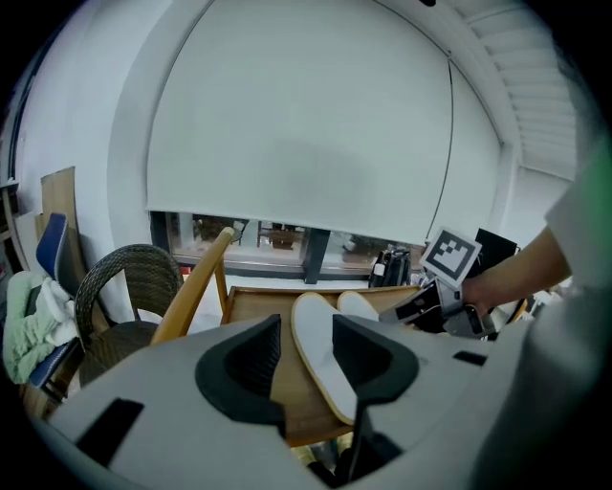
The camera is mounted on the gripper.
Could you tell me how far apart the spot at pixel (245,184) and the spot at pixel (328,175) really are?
About 36.5 centimeters
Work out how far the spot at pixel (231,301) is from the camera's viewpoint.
About 28.0 centimeters
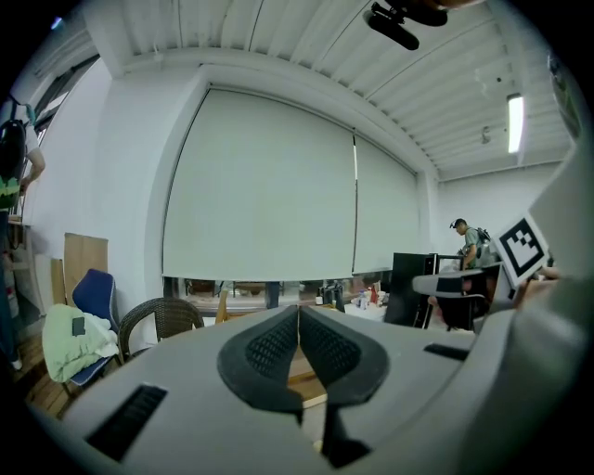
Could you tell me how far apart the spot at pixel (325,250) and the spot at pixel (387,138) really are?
About 198.1 centimeters
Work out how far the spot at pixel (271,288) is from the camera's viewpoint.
About 118.5 centimeters
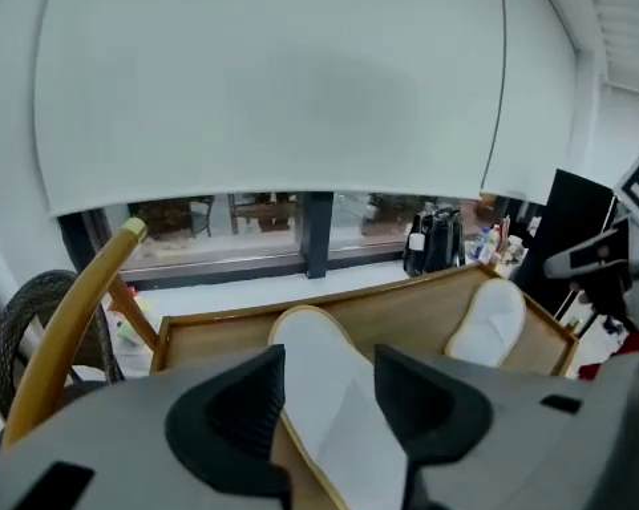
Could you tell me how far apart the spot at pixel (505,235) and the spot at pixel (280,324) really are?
About 153.2 centimeters
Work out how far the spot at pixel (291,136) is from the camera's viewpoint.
About 49.0 centimeters
